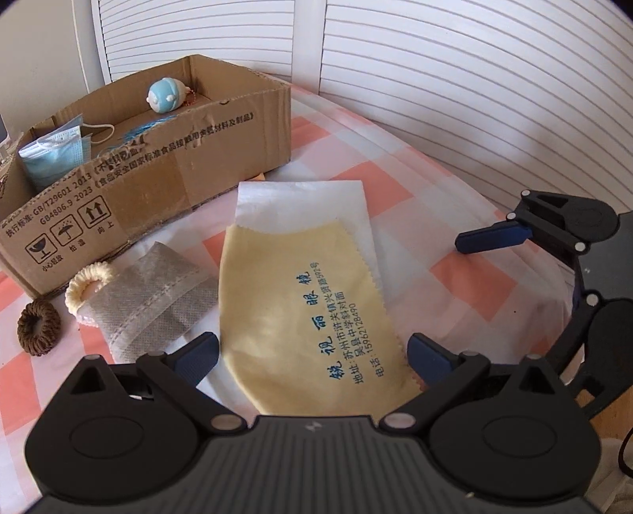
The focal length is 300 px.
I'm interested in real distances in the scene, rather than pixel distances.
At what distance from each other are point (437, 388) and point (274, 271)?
0.12m

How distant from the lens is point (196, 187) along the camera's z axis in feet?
0.67

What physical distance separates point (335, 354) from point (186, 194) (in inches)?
6.05

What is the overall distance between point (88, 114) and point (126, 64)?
21.63 inches

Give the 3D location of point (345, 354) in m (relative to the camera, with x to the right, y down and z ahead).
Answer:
(0.018, 0.048, 0.154)

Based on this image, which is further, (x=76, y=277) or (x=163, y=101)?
(x=163, y=101)

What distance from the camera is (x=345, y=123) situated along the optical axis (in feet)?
1.02

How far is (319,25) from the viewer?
321 millimetres

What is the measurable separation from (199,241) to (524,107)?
0.41 m

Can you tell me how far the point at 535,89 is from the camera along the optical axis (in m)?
0.24

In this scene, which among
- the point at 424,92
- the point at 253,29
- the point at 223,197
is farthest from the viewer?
the point at 253,29

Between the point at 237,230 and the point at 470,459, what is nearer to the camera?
the point at 470,459

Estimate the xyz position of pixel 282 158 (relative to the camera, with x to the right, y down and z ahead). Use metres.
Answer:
(-0.026, -0.092, 0.240)

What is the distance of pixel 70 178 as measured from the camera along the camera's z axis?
125mm

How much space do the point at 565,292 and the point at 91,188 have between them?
1.207ft

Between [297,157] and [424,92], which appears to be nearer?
[297,157]

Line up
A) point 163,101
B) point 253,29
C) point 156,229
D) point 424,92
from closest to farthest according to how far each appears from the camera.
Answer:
1. point 156,229
2. point 163,101
3. point 424,92
4. point 253,29

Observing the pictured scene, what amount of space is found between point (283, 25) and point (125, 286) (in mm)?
477

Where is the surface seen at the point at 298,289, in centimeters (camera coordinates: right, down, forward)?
(-0.8, 1.4, 17.1)

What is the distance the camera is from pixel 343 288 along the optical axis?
175 mm

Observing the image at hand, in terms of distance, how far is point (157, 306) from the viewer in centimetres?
14.7

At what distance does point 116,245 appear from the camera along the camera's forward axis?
182 mm

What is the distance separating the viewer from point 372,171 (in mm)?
253
